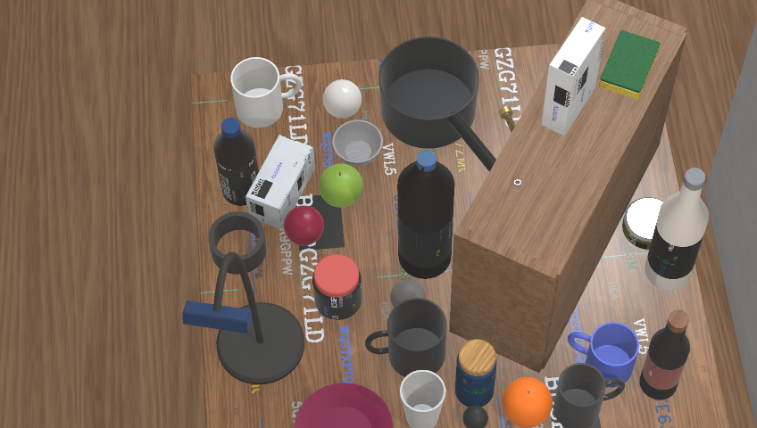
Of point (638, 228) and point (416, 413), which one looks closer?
point (416, 413)

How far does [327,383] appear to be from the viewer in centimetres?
265.8

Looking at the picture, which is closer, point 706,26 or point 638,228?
point 638,228

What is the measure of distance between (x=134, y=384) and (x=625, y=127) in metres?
1.27

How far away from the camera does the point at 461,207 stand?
9.226 feet

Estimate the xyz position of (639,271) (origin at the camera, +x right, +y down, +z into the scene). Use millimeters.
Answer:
(429, 95, 2747)

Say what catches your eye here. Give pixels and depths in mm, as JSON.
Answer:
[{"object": "jar", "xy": [476, 373], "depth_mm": 2516}, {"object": "mug", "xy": [610, 349], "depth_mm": 2674}]

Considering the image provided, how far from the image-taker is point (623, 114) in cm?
250.8

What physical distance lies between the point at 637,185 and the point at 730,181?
1.730ft

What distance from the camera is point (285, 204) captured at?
2.75 meters

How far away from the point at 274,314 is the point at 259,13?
1229mm

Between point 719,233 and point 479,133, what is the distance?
2.522ft

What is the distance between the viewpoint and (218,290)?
2262mm

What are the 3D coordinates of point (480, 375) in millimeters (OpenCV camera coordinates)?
(155, 245, 2529)

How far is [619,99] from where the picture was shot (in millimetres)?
2522

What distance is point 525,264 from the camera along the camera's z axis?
238.6cm

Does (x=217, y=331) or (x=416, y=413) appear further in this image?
(x=217, y=331)

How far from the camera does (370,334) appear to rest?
2603 mm
